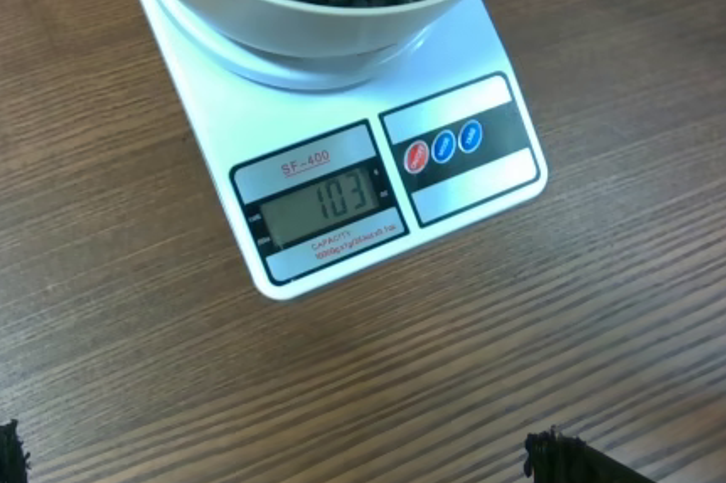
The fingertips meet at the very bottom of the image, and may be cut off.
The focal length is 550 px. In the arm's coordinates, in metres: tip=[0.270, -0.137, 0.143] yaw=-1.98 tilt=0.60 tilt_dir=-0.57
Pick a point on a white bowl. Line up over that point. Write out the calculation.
White bowl: pixel (283, 27)
Spot straight below the gripper: (250, 387)
Gap right in the image ~ 0.004 m
Gap up in the image ~ 0.121 m
Image right, in the arm's axes = (cos(yaw), sin(yaw)) = (cos(-1.98), sin(-1.98)) = (-0.398, -0.917)
Image up, in the arm's axes = (-sin(yaw), cos(yaw)) = (0.917, -0.398)
Move = gap right * image right + gap up * image up = 0.004 * (-0.398, -0.917) + 0.121 * (0.917, -0.398) = (0.109, -0.052) m
New position = tip + move = (0.270, -0.137) + (0.109, -0.052) = (0.379, -0.189) m
Length of the move = sqrt(0.109**2 + (-0.052)**2) = 0.121 m
Lined up already (within 0.02 m)? 0.121 >= 0.02, so no
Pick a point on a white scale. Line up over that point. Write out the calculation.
White scale: pixel (369, 148)
Spot straight below the gripper: (250, 387)
Gap right in the image ~ 0.051 m
Gap up in the image ~ 0.106 m
Image right, in the arm's axes = (cos(yaw), sin(yaw)) = (cos(-1.98), sin(-1.98)) = (-0.398, -0.917)
Image up, in the arm's axes = (-sin(yaw), cos(yaw)) = (0.917, -0.398)
Move = gap right * image right + gap up * image up = 0.051 * (-0.398, -0.917) + 0.106 * (0.917, -0.398) = (0.077, -0.089) m
New position = tip + move = (0.270, -0.137) + (0.077, -0.089) = (0.347, -0.226) m
Length of the move = sqrt(0.077**2 + (-0.089)**2) = 0.118 m
Lined up already (within 0.02 m)? 0.118 >= 0.02, so no
